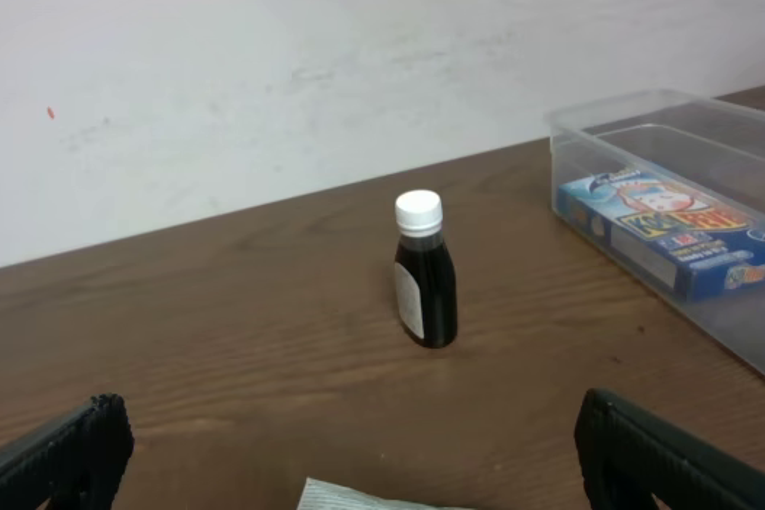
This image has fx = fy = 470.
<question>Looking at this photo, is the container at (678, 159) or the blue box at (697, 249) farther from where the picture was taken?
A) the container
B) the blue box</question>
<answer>A</answer>
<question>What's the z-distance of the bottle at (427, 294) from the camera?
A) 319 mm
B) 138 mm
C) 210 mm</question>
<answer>A</answer>
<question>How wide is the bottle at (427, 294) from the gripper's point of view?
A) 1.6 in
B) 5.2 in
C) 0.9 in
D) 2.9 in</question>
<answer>A</answer>
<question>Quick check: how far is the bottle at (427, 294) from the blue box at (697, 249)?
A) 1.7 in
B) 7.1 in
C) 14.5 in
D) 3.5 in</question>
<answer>B</answer>
